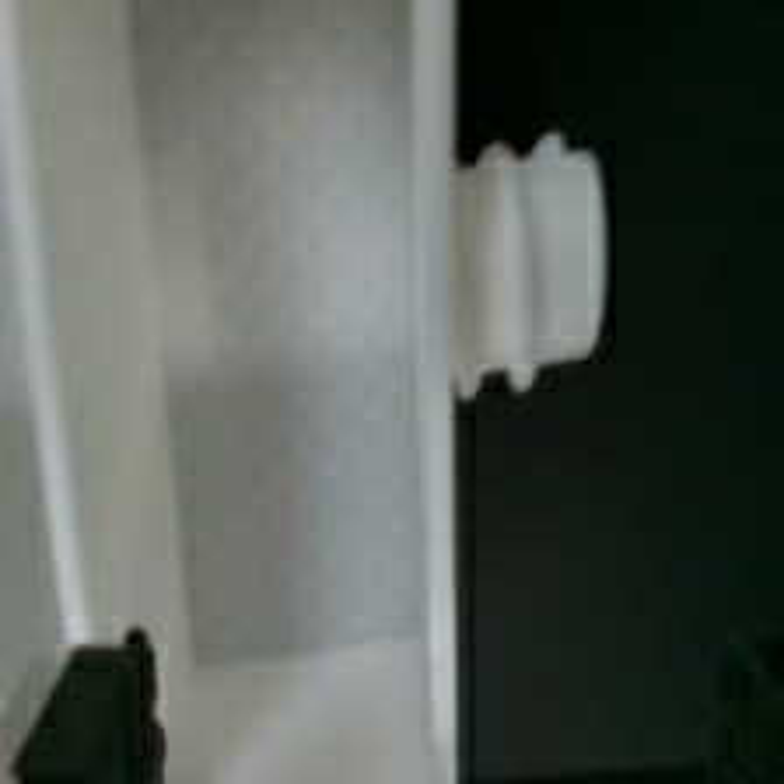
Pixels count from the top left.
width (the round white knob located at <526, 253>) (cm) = 2.7
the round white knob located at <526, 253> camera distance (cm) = 9.3
